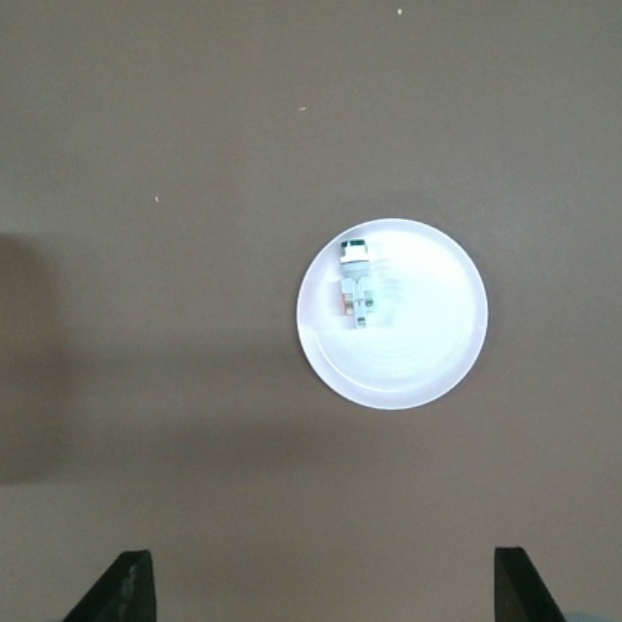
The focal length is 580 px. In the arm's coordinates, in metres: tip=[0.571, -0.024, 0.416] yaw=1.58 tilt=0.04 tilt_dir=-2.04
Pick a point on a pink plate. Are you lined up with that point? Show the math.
Pink plate: at (392, 316)
Where the gripper would land: (360, 366)
Error right in the image ~ 0.032 m
Error up in the image ~ 0.051 m
Image right, in the arm's axes = (cos(yaw), sin(yaw)) = (cos(1.58), sin(1.58)) = (-0.009, 1.000)
Image up, in the arm's axes = (-sin(yaw), cos(yaw)) = (-1.000, -0.009)
Move = error right * image right + error up * image up = 0.032 * (-0.009, 1.000) + 0.051 * (-1.000, -0.009) = (-0.051, 0.032) m
Goal = tip + move = (0.571, -0.024) + (-0.051, 0.032) = (0.520, 0.008) m
Length of the move = sqrt((-0.051)**2 + 0.032**2) = 0.060 m
Lined up (within 0.02 m)? 0.060 >= 0.02, so no
